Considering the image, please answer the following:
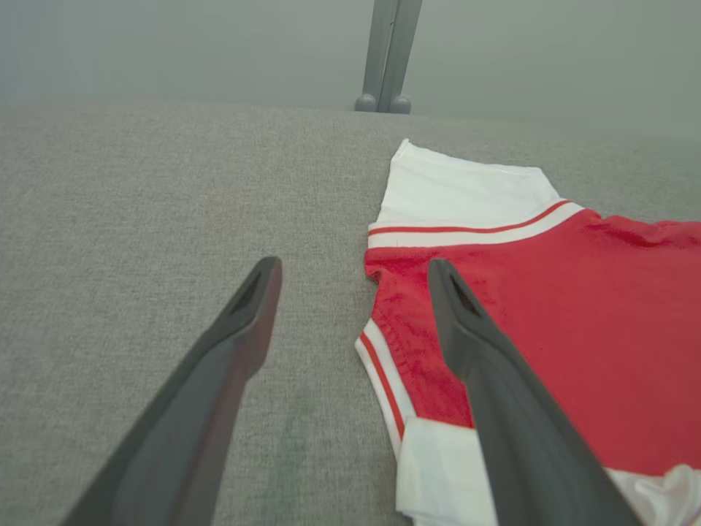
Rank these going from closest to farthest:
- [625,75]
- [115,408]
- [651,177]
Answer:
[115,408] < [651,177] < [625,75]

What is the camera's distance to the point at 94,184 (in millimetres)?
241

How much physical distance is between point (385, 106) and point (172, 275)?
585mm

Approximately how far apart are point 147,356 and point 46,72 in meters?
0.656

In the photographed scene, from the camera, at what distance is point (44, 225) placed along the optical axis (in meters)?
0.214

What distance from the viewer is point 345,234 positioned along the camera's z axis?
9.01 inches

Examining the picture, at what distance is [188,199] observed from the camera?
237mm

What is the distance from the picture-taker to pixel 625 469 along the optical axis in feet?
0.520

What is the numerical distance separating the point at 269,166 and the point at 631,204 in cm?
29.3

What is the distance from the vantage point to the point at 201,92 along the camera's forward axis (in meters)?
0.601

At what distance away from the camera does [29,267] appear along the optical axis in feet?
0.637

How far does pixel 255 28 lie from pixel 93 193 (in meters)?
0.443

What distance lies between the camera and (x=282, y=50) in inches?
22.30

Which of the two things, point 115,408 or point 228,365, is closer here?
point 228,365

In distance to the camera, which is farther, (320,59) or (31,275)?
(320,59)

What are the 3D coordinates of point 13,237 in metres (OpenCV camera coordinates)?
(-0.207, -0.016, 0.207)

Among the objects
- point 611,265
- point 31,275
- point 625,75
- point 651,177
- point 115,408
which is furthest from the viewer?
point 625,75

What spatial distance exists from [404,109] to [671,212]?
486 mm

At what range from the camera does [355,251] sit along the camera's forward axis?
0.723 ft

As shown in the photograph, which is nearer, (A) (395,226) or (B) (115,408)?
(B) (115,408)

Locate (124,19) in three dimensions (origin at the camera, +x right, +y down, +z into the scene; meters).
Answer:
(-0.342, -0.370, 0.504)

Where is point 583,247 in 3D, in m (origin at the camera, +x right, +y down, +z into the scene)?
(0.160, -0.011, 0.241)

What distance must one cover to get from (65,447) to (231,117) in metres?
0.275
